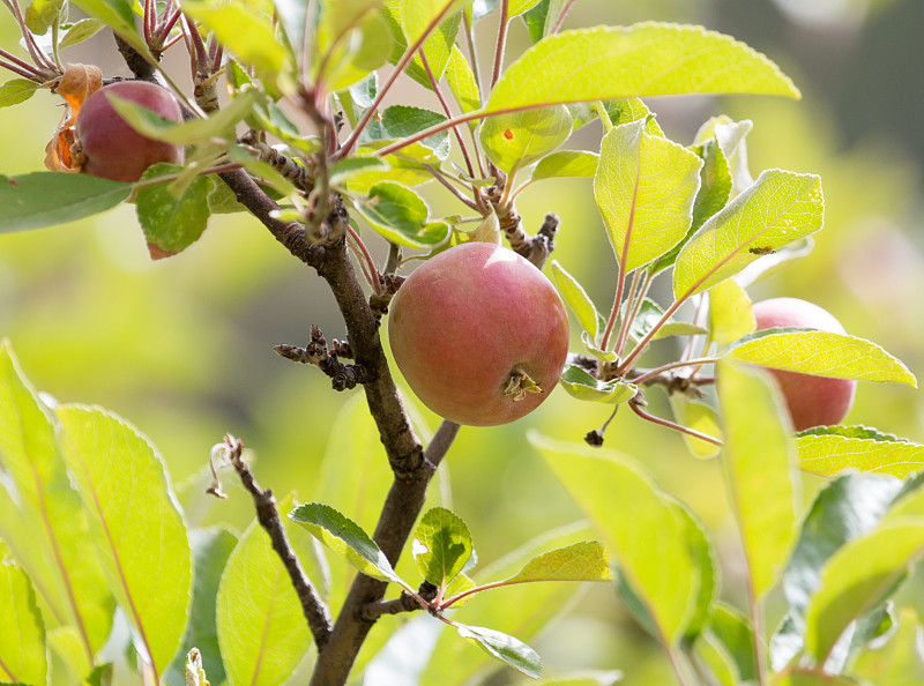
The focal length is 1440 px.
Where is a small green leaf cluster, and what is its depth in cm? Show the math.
Position in the image: (451, 569)
Edge pixels: (289, 516), (610, 579)
Size in pixels = sqrt((610 - 289)^2 + (579 - 516)^2) = 327 px
Physical size: about 10.0 cm
Depth = focal length * physical size / size in pixels = 1440 * 10.0 / 327 = 44.0 cm
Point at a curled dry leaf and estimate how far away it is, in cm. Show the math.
Position in the image: (65, 131)
Edge pixels: (58, 170), (83, 65)
Size in pixels = sqrt((83 - 58)^2 + (170 - 65)^2) = 108 px
Physical size: about 3.6 cm
Depth = focal length * physical size / size in pixels = 1440 * 3.6 / 108 = 48.0 cm
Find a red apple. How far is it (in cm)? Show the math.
Position in the image: (478, 335)
Edge pixels: (434, 256), (524, 414)
Size in pixels = sqrt((524 - 434)^2 + (414 - 256)^2) = 182 px
Physical size: about 5.7 cm
Depth = focal length * physical size / size in pixels = 1440 * 5.7 / 182 = 45.1 cm
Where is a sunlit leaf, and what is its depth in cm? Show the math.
Position in the image: (634, 67)
Edge pixels: (503, 74), (775, 65)
Size in pixels = sqrt((775 - 503)^2 + (74 - 65)^2) = 272 px
Physical size: about 7.3 cm
Depth = focal length * physical size / size in pixels = 1440 * 7.3 / 272 = 38.6 cm
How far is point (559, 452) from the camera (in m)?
0.353
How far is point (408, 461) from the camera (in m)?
0.471
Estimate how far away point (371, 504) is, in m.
0.573
